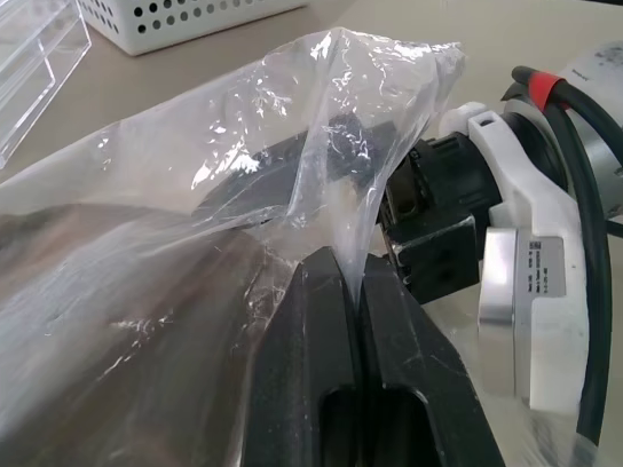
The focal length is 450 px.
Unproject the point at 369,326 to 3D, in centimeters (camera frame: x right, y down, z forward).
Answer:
(0.9, 1.5, 7.1)

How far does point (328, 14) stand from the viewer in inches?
16.96

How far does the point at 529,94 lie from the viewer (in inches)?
5.62

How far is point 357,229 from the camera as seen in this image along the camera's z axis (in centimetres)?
10.6

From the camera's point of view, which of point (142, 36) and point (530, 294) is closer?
point (530, 294)

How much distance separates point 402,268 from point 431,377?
72 mm

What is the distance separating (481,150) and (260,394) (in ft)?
0.374

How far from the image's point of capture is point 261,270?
12.3cm

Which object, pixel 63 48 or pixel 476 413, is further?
pixel 63 48

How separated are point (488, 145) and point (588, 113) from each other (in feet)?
0.092

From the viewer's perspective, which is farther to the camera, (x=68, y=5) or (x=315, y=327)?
(x=68, y=5)

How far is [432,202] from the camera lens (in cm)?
14.0

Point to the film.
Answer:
(347, 229)

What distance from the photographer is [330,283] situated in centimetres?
7.9

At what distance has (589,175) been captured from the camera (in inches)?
4.63

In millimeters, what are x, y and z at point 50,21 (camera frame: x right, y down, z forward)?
(-186, -152, 316)

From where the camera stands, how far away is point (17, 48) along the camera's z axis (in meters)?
0.287
